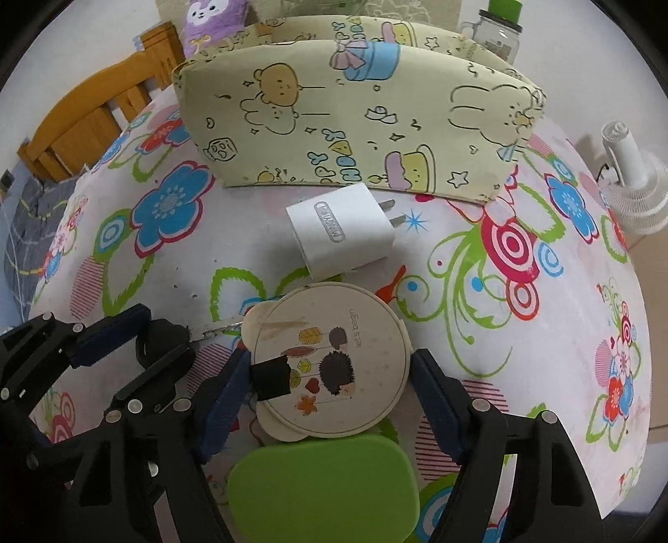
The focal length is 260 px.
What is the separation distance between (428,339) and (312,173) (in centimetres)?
11.7

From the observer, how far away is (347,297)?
0.403 feet

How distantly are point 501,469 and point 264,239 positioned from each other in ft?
0.511

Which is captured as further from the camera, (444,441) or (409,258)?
(409,258)

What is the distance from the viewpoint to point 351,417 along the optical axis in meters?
0.102

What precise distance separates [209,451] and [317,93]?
0.147 meters

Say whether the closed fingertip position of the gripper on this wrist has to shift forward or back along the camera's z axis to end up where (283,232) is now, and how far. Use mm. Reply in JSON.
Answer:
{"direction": "forward", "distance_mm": 22}

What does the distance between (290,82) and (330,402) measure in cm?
14.4

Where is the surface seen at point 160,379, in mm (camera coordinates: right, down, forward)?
(-81, 44, 95)

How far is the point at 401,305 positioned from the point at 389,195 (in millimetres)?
76

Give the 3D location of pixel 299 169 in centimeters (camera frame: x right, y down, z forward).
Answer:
(-2.0, -7.1, 14.4)

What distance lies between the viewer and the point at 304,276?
13.9 cm

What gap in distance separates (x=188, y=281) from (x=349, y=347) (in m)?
0.104

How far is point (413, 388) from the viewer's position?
0.114m

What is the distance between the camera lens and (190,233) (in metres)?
0.154

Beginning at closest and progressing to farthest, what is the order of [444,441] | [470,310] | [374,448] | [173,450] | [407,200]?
[173,450]
[444,441]
[374,448]
[470,310]
[407,200]

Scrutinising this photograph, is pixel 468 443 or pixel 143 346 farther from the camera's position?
pixel 143 346

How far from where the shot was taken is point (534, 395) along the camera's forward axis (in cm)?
10.6

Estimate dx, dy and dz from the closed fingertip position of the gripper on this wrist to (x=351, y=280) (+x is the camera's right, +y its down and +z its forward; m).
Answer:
(0.009, -0.040, 0.008)

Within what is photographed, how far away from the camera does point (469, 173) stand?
12.8 cm

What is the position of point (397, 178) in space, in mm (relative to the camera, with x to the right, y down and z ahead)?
(39, -65, 143)

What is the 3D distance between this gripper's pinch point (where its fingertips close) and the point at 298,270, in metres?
0.051

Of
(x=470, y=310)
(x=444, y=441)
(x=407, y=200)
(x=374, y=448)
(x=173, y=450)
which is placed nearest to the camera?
(x=173, y=450)

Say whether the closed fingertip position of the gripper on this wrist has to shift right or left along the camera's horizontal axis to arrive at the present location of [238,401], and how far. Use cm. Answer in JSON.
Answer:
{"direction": "left", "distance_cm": 4.0}

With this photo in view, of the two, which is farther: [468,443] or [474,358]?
[474,358]

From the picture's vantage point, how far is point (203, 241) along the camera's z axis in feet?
0.496

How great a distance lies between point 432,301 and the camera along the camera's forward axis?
131 mm
